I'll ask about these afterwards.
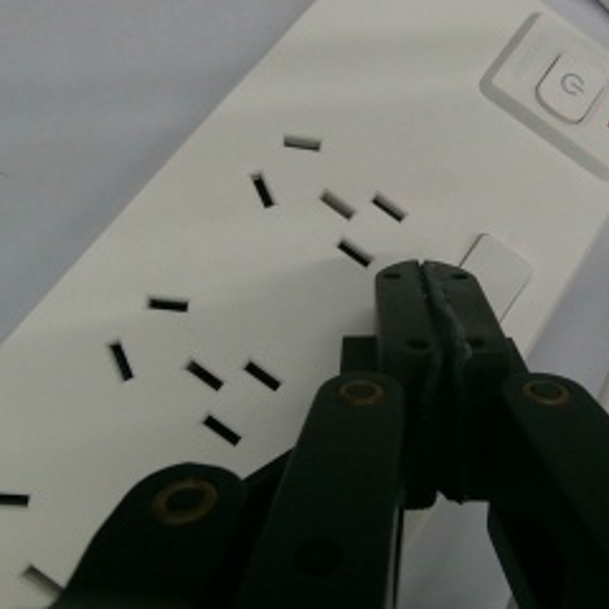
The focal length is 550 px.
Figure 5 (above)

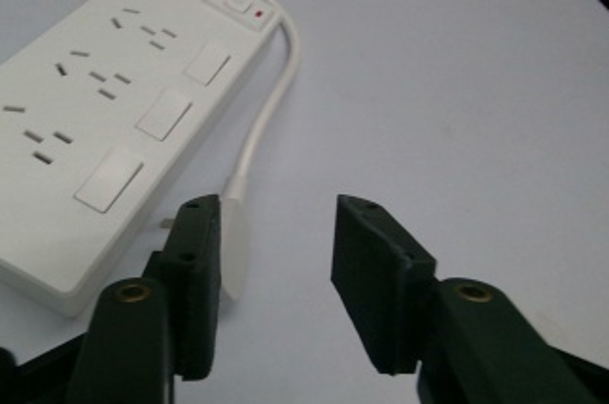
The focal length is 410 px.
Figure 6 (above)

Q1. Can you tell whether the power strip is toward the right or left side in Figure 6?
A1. left

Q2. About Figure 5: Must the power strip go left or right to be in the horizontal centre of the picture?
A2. left

